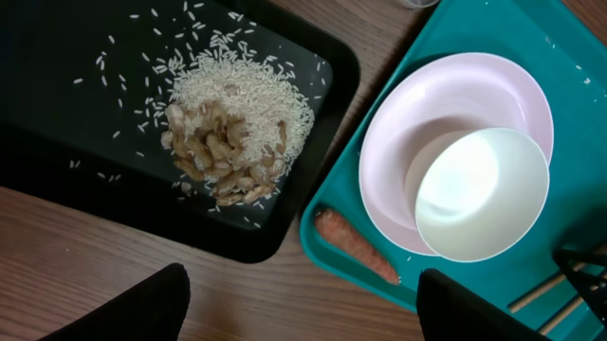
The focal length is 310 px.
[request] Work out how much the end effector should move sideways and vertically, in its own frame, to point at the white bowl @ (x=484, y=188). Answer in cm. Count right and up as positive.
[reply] [17.4, -7.3]
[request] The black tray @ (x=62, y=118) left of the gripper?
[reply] yep
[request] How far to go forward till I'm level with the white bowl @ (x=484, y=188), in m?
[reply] 0.187
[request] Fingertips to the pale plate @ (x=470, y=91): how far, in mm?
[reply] 250
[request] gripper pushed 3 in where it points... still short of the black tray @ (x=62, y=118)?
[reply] yep
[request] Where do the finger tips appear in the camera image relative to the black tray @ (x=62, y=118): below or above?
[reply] below
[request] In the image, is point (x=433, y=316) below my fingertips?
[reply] yep
